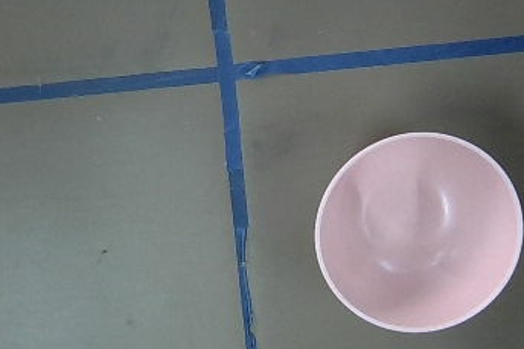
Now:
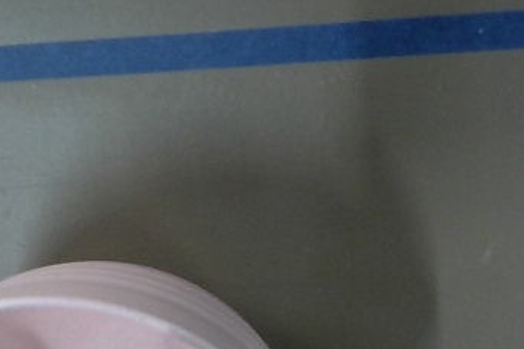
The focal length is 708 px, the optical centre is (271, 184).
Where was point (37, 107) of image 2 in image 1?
[367, 79]
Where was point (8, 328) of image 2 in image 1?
[348, 185]
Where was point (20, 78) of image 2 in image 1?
[362, 66]
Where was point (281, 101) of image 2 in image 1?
[477, 72]
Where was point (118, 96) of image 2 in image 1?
[405, 73]
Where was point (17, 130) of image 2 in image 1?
[357, 90]
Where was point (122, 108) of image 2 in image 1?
[406, 78]
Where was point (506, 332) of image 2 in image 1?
out of view
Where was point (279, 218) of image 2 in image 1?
[475, 127]
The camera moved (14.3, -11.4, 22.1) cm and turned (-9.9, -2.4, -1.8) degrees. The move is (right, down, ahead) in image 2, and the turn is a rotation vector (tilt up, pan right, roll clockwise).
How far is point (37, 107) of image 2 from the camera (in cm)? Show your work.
Match in image 1: (367, 79)
Lens distortion: small
Without the rotation = (367, 79) rotated by (9.9, 2.4, 1.8) degrees = (408, -48)
Shift in x = 408 − 37 = 371 px
Pixels from centre = 408 − 271 = 137 px
Depth = (focal length × move right − pixels from centre × move ahead) ÷ shift = (708 × 14.3 − 137 × 22.1) ÷ 371 = (10124.4 − 3027.7) ÷ 371 = 7096.7 ÷ 371 = 19.1 cm
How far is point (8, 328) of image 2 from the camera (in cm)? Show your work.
Match in image 1: (348, 185)
Lens distortion: small
Without the rotation = (348, 185) rotated by (9.9, 2.4, 1.8) degrees = (381, 64)
Shift in x = 381 − 8 = 373 px
Pixels from centre = 381 − 271 = 110 px
Depth = (focal length × move right − pixels from centre × move ahead) ÷ shift = (708 × 14.3 − 110 × 22.1) ÷ 373 = (10124.4 − 2431) ÷ 373 = 7693.4 ÷ 373 = 20.6 cm
